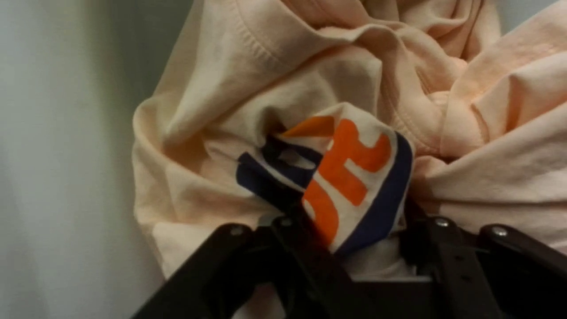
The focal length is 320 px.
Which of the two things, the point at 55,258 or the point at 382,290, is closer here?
the point at 382,290

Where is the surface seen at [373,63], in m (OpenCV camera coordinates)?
(0.040, -0.044, 0.145)

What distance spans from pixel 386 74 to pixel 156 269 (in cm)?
20.1

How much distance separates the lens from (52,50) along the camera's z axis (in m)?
0.165

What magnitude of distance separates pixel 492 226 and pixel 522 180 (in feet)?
0.086

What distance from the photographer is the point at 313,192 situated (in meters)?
0.134

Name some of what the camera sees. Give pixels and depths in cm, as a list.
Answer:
- peach shirt (350,172): 12.4 cm

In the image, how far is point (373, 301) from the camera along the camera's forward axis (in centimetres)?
8.6

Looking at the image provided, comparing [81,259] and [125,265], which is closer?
[81,259]

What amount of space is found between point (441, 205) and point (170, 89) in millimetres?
147

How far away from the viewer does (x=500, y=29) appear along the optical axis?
17.5 centimetres

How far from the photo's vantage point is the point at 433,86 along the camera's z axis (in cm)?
17.1

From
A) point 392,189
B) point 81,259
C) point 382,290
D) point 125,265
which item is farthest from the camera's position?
point 125,265

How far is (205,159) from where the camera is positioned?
16.9 centimetres

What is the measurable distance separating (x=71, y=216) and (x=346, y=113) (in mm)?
143

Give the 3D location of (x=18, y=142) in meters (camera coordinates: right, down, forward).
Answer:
(-0.113, -0.008, 0.138)

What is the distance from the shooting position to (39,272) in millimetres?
140

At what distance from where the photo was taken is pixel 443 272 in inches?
3.53
